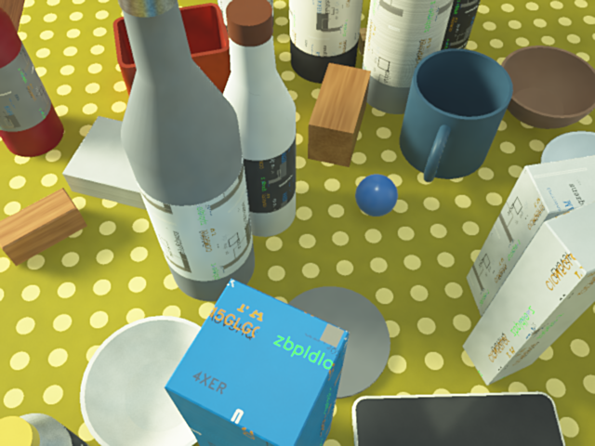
Q: Could you figure out which of the box at pixel (537, 296) and the point at (98, 182) is farther away?
A: the point at (98, 182)
Q: Say how far the block at pixel (40, 227) is from the box at pixel (537, 296). Report lengths in cm.
A: 41.0 centimeters
Q: I want to know how far the point at (211, 54) is from the bowl at pixel (549, 86). Report lengths in cm.
A: 36.8 centimeters
Q: In this picture, how far from the camera is the point at (326, 152), in cm?
A: 59.4 centimeters
